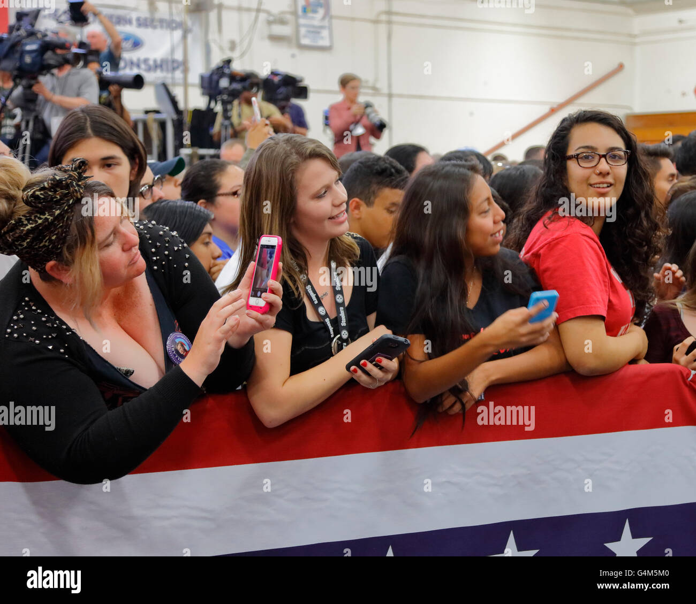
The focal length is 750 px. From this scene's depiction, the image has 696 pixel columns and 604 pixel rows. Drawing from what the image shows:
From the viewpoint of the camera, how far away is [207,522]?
168 centimetres

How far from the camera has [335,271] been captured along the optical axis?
6.29ft

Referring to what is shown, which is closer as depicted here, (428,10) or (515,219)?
(515,219)

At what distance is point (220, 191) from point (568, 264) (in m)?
1.70

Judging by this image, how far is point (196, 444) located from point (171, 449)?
0.19 ft

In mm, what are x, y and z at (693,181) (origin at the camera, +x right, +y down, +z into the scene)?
(1505, -528, 3271)

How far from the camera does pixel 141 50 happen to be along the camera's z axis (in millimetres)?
8719

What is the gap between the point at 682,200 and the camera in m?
2.54

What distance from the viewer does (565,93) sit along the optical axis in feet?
41.9

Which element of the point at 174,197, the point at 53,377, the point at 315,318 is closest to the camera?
the point at 53,377

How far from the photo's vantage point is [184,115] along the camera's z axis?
7.64 m

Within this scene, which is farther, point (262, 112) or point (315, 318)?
point (262, 112)

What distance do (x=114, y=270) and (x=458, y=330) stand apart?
0.80 metres

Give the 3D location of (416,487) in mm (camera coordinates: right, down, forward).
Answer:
(168, 451, 1827)

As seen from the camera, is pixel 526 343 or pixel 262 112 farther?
pixel 262 112

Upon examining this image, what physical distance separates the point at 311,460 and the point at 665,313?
1.19 meters

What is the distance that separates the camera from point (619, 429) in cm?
195

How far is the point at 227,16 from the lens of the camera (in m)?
9.45

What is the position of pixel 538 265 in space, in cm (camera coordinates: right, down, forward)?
(52, -10, 203)

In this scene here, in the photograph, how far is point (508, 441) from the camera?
188 cm

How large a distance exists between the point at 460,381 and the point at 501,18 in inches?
448

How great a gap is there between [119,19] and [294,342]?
7.91m

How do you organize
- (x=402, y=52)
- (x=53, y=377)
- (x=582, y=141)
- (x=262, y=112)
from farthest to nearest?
(x=402, y=52) > (x=262, y=112) > (x=582, y=141) > (x=53, y=377)
